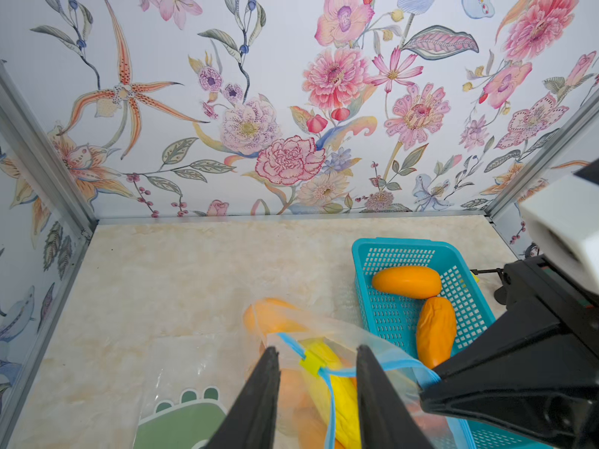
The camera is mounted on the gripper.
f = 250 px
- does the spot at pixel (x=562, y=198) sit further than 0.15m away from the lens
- No.
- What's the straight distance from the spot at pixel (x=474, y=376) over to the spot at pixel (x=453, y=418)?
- About 0.030m.
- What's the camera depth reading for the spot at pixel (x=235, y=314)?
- About 0.501m.
